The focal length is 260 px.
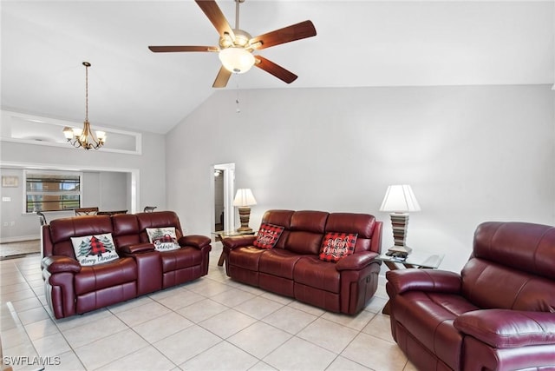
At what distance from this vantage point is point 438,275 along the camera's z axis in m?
2.23

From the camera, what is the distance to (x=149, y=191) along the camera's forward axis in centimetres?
669

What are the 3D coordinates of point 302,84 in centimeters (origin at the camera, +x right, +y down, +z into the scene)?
(40, -164, 420)

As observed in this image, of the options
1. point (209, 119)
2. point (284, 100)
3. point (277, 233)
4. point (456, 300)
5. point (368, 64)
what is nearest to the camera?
point (456, 300)

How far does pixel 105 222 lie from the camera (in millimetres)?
3518

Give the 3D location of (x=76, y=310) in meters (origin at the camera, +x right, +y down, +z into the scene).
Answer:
(-2.11, 1.31, 2.71)

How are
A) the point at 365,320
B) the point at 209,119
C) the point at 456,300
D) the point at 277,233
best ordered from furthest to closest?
1. the point at 209,119
2. the point at 277,233
3. the point at 365,320
4. the point at 456,300

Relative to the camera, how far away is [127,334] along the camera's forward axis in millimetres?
2439

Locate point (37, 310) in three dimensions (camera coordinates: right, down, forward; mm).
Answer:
(-2731, 1422, 2934)

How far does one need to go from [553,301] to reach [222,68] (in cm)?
311

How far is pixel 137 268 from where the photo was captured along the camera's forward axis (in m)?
3.14

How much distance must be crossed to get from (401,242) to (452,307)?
46.0 inches

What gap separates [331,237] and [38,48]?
4.94 metres

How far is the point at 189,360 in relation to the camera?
2064mm

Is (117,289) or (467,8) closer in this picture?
(467,8)

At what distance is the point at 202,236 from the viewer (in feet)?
13.2

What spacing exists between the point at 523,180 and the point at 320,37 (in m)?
2.82

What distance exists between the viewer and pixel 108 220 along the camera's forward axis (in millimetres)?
3576

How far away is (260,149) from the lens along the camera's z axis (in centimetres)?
484

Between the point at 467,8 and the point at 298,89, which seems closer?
the point at 467,8

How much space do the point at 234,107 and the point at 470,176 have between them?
4.10m

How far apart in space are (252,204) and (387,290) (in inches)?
109
